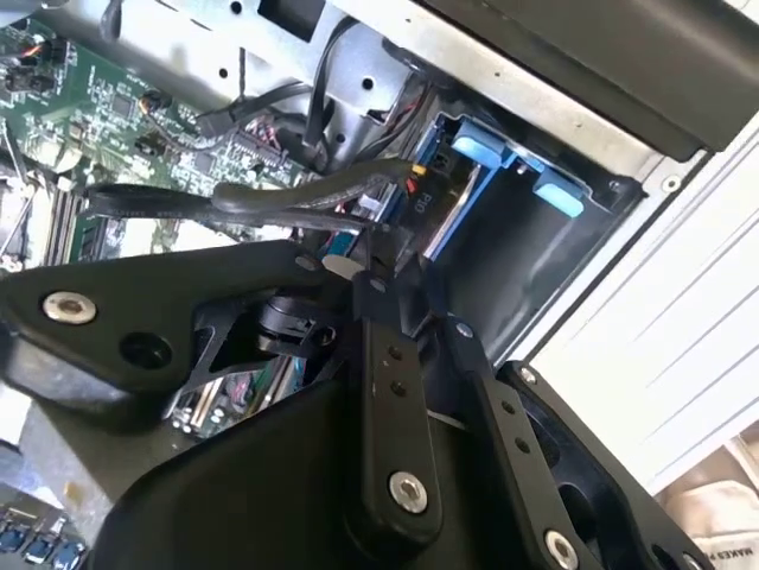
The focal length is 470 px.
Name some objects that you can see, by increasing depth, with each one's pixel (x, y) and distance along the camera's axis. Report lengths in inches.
green circuit board: [77, 109], 11.7 in
beige fabric item: [721, 518], 21.8 in

